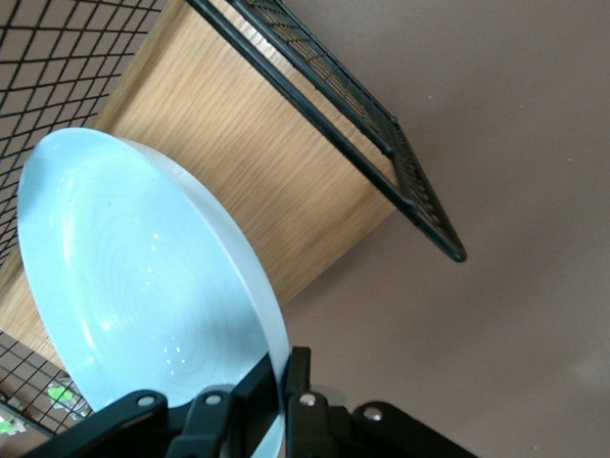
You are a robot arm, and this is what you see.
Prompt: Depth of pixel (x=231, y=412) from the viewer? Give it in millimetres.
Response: 109 millimetres

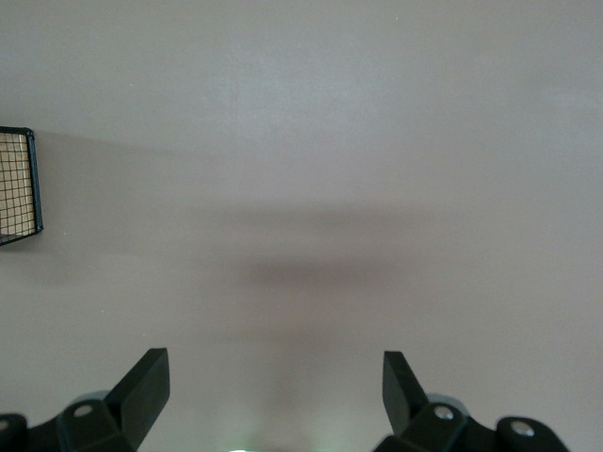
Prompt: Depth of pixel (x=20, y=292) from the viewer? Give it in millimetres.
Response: 584 millimetres

